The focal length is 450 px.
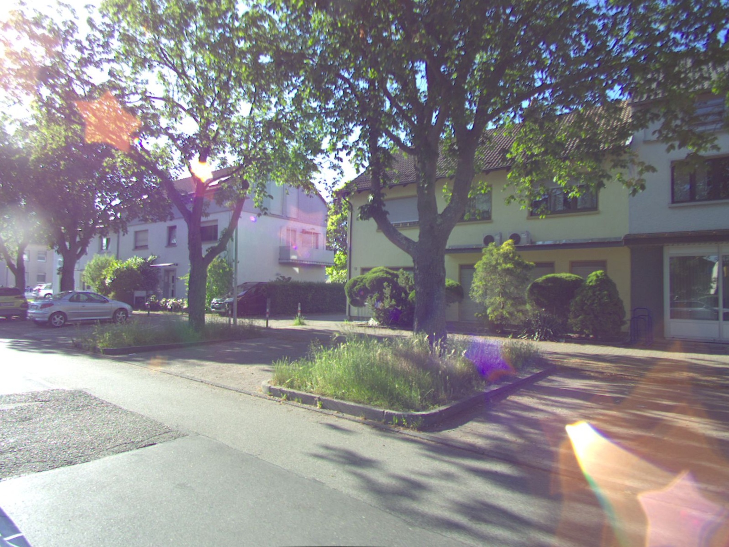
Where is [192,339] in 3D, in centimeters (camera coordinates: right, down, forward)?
(-494, 184, 1277)

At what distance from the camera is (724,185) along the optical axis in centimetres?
1732

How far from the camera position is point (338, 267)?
126 feet

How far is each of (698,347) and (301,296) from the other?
1793 cm

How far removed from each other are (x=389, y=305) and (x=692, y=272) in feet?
30.1

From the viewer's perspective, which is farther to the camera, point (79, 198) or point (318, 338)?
point (79, 198)

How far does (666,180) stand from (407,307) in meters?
9.01

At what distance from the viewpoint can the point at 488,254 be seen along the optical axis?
49.3ft

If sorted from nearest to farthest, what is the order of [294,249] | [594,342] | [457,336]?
[457,336] → [594,342] → [294,249]

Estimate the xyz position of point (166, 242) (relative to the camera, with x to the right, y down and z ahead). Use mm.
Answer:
(-13746, -2073, 30617)

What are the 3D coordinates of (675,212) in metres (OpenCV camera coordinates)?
(9.50, -1.83, 14.54)

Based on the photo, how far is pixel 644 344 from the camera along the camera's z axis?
43.4 ft

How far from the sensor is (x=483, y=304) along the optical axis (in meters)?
15.3

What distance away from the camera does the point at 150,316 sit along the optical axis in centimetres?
2461

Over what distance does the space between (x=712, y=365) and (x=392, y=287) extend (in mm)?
9805

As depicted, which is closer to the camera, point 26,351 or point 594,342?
point 26,351

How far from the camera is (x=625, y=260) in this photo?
15.2m

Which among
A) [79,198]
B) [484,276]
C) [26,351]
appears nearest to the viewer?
[26,351]

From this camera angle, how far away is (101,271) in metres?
32.1

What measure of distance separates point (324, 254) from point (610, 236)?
64.7 ft

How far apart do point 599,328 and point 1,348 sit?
15.9 m

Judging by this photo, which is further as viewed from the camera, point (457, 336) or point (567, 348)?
point (567, 348)

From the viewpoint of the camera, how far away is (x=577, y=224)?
1606 cm
